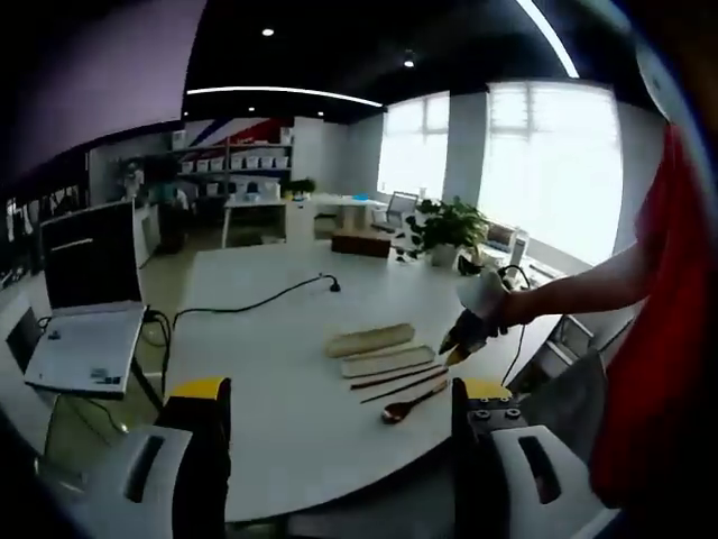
- the table at <258, 382> depth (from camera): 0.42 m.
- Euclidean distance the table at <258, 382> to the surface at <422, 129>: 4.33 m.
- depth at the surface at <422, 129>: 3.49 m.
- depth of the surface at <394, 183>: 4.36 m.
